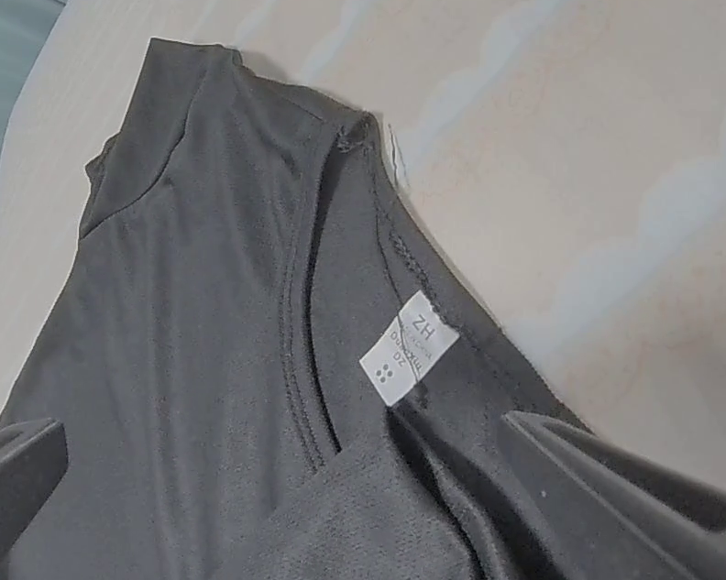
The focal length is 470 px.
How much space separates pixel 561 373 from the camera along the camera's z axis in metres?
0.123

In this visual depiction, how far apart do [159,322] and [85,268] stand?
116mm

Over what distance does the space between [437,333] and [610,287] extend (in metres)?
0.050

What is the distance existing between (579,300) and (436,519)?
67 mm

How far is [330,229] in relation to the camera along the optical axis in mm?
174

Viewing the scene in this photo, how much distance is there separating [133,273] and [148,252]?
2.2 centimetres

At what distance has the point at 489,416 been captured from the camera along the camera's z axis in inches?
5.19

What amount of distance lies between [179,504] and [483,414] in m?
0.147

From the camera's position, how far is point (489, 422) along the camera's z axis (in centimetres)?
13.2

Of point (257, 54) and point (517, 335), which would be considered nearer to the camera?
point (517, 335)

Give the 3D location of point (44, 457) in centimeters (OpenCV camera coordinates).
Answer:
(-6.0, 3.6, 7.9)

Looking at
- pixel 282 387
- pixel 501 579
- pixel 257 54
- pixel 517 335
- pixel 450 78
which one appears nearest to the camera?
pixel 501 579

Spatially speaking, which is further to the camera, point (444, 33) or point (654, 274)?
point (444, 33)

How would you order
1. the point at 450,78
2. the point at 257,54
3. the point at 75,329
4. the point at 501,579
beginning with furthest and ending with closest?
1. the point at 75,329
2. the point at 257,54
3. the point at 450,78
4. the point at 501,579

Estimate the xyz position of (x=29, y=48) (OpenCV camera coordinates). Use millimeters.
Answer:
(-1162, -821, 1255)

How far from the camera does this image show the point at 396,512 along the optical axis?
0.131 m

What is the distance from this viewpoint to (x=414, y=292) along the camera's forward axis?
15.1cm

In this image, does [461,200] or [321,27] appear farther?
[321,27]

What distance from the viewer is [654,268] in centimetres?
11.1

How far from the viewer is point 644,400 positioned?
109mm

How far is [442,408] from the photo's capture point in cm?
13.9

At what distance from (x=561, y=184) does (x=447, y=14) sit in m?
0.081

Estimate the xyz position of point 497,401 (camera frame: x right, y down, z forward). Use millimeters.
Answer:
(37, 31, 131)
